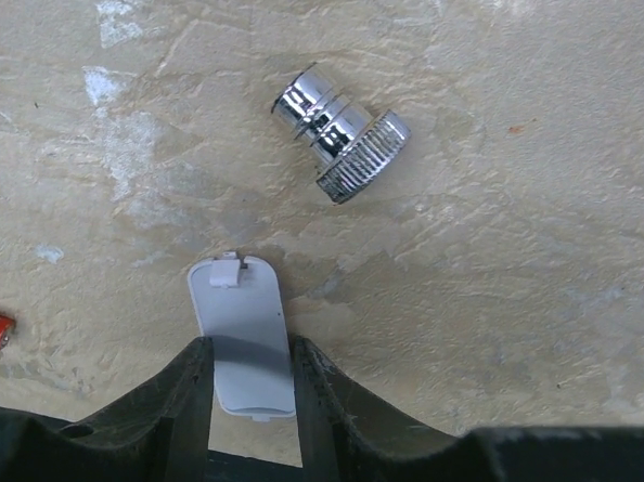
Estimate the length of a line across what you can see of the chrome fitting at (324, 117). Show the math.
True size ≈ 2.7 cm
Endpoints: (290, 83), (379, 173)
Apparent size = √((379 − 290)² + (173 − 83)²) = 127 px
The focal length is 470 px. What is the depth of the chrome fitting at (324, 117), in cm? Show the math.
Depth = focal length × true size ÷ apparent size = 470 × 2.7 ÷ 127 = 10.0 cm
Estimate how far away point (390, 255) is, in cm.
13.4
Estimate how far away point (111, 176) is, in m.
0.131
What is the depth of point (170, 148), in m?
0.126
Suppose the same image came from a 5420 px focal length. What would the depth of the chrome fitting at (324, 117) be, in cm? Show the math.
Depth = focal length × true size ÷ apparent size = 5420 × 2.7 ÷ 127 = 115.2 cm
